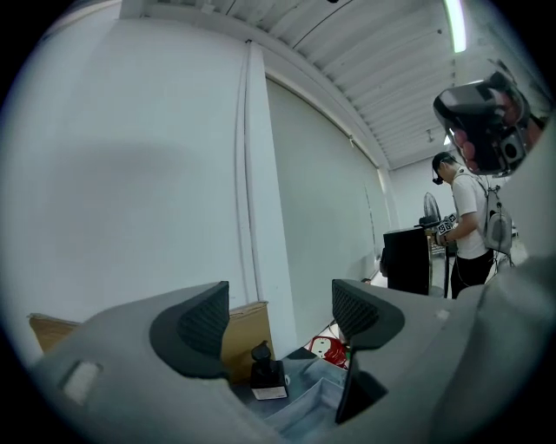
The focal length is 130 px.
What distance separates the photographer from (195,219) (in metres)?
0.27

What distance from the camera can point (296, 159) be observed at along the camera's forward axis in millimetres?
832

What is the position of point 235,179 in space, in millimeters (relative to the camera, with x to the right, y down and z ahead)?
(-116, -112, 341)

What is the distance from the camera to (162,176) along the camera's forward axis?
9.25 inches

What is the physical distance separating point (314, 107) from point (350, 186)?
3.432ft

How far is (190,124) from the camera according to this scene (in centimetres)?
28.6

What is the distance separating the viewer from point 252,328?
9.86 inches

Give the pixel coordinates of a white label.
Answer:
(270, 393)

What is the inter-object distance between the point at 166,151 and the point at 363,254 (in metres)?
1.69

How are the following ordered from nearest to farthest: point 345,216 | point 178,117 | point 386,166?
point 178,117, point 345,216, point 386,166

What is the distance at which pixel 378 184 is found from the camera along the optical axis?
2.58 meters

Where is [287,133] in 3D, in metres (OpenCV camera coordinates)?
(0.062, -0.612, 0.834)

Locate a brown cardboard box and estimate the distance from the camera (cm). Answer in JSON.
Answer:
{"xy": [241, 329], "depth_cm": 23.7}

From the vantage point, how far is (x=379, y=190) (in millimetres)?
2494

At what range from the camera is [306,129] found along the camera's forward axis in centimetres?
101.6

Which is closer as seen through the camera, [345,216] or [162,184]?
[162,184]

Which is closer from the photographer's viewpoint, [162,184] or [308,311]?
[162,184]

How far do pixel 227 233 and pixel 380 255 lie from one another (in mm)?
2392

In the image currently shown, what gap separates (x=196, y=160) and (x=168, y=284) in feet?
0.98
